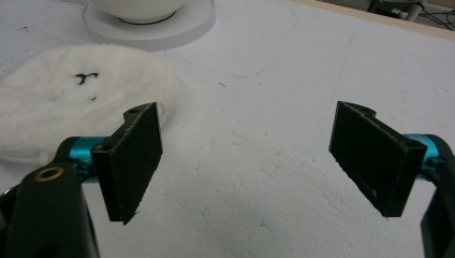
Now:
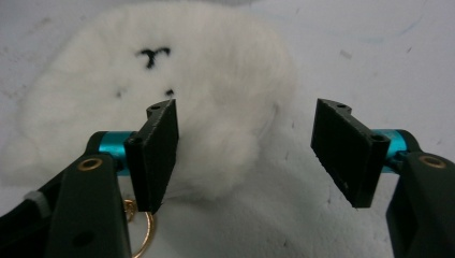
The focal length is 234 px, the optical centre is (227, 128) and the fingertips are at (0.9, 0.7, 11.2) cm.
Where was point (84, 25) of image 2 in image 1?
[32, 57]
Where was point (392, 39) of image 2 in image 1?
[251, 76]
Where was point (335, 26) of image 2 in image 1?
[218, 67]
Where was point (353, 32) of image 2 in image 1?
[229, 72]
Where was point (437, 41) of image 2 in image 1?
[276, 79]
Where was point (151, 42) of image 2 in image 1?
[85, 69]
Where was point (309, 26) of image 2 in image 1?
[202, 67]
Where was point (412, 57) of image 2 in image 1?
[262, 87]
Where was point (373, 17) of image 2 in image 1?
[243, 63]
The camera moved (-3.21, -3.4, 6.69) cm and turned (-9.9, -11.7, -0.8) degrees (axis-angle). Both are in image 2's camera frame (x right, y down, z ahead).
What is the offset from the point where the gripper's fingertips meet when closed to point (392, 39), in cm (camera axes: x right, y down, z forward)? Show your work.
Same point in image 1: (251, 76)
Lens distortion: small
Corrected for the turn = (251, 76) rotated by (9.9, 11.7, 0.8) degrees = (305, 29)
Parallax in x = 305 - 392 = -87 px
Pixels from centre = 305 - 227 = 78 px
Depth = (focal length * move right - pixels from centre * move ahead) / parallax = (234 * (-3.21) - 78 * 6.69) / (-87) = (-751.14 - 521.82) / (-87) = -1272.96 / (-87) = 14.6 cm
Right of the camera = (x - centre x) * depth / focal length = (392 - 227) * 14.6 / 234 = 10.3 cm
Down from the camera = (y - centre y) * depth / focal length = (39 - 128) * 14.6 / 234 = -5.6 cm
From the fingertips = (right, down, depth) - fingertips = (10.3, -5.6, 14.6) - (0.9, 0.7, 11.2) = (9.4, -6.3, 3.4) cm
Between the fingers? no
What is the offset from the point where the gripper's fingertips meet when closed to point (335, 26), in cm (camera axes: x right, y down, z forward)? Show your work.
Same point in image 1: (218, 67)
Lens distortion: small
Corrected for the turn = (218, 67) rotated by (9.9, 11.7, 0.8) degrees = (268, 20)
Parallax in x = 268 - 335 = -67 px
Pixels from centre = 268 - 227 = 41 px
Depth = (focal length * move right - pixels from centre * move ahead) / parallax = (234 * (-3.21) - 41 * 6.69) / (-67) = (-751.14 - 274.29) / (-67) = -1025.43 / (-67) = 15.3 cm
Right of the camera = (x - centre x) * depth / focal length = (335 - 227) * 15.3 / 234 = 7.1 cm
Down from the camera = (y - centre y) * depth / focal length = (26 - 128) * 15.3 / 234 = -6.7 cm
From the fingertips = (right, down, depth) - fingertips = (7.1, -6.7, 15.3) - (0.9, 0.7, 11.2) = (6.2, -7.4, 4.1) cm
Between the fingers? no
